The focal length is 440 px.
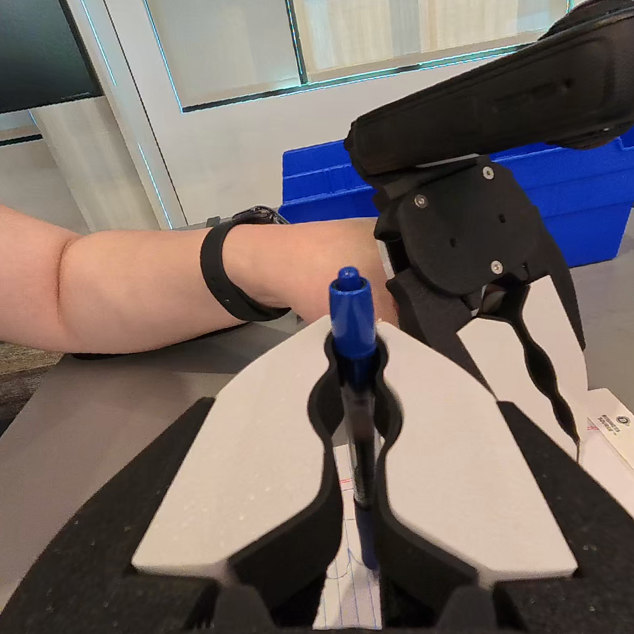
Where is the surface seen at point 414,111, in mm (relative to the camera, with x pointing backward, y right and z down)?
(-158, 35, -69)

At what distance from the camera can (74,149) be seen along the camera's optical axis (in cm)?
252.3

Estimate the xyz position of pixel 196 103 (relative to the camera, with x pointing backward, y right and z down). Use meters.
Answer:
(-2.701, -0.648, -1.170)

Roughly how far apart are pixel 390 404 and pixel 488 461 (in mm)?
24

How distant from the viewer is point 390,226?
0.177 m

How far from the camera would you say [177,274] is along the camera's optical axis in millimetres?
309

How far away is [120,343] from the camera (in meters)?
0.361

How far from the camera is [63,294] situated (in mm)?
357

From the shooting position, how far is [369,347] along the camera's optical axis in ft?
0.356

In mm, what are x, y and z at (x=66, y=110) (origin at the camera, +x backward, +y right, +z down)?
(-2438, -1210, -992)

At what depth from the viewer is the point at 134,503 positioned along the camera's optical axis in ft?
0.233

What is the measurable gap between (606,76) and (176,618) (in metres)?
0.138

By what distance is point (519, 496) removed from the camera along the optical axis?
6.7cm

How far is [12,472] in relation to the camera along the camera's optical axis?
29.0cm

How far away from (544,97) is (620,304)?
0.253 meters
